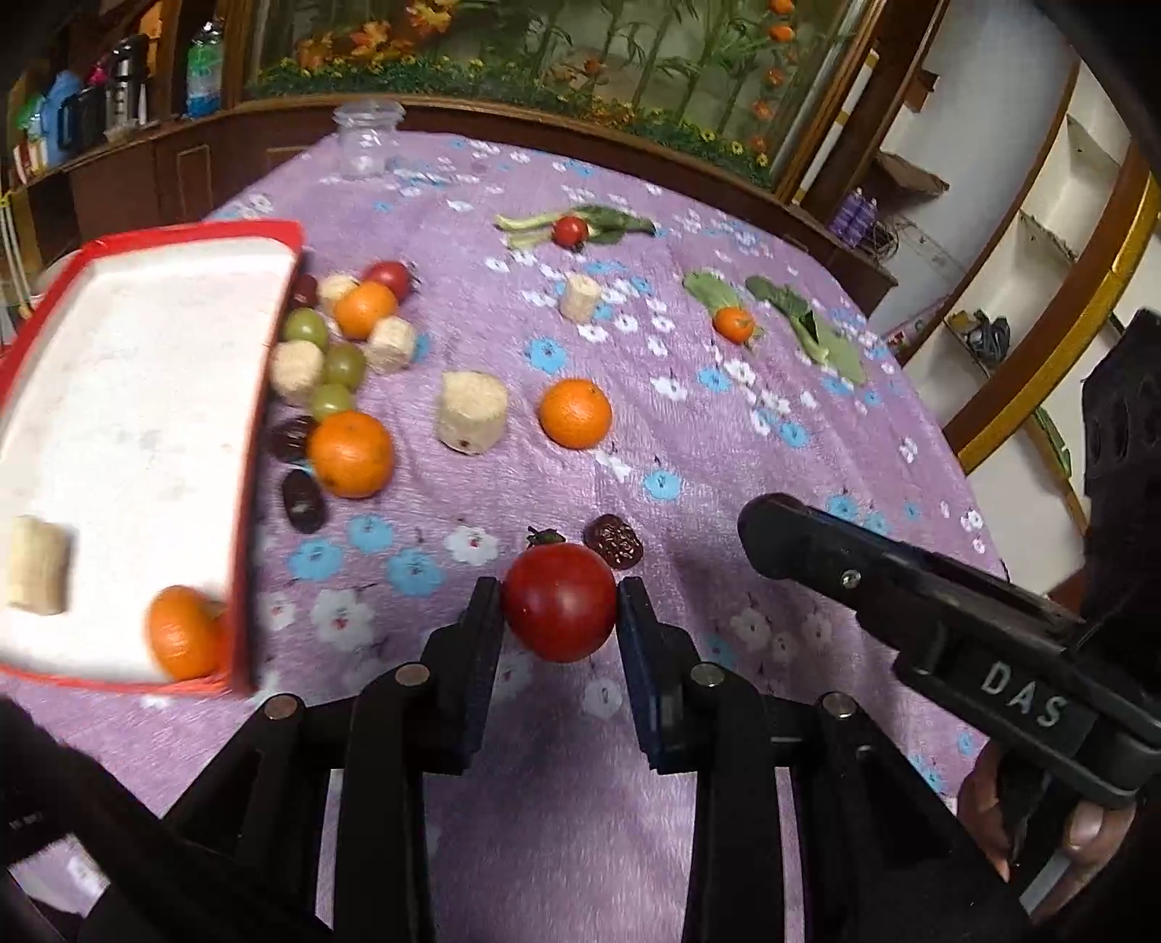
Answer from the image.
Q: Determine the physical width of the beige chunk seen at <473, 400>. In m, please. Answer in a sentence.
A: The beige chunk seen at <473, 400> measures 0.031 m across.
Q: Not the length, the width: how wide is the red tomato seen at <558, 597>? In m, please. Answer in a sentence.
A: The width across the red tomato seen at <558, 597> works out to 0.029 m.
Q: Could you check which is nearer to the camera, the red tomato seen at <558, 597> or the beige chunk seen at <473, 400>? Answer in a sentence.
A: From the camera's viewpoint, the closer of the red tomato seen at <558, 597> and the beige chunk seen at <473, 400> is the red tomato.
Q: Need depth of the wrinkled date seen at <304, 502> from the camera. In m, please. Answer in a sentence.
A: In this image, the depth of the wrinkled date seen at <304, 502> is roughly 0.155 m.
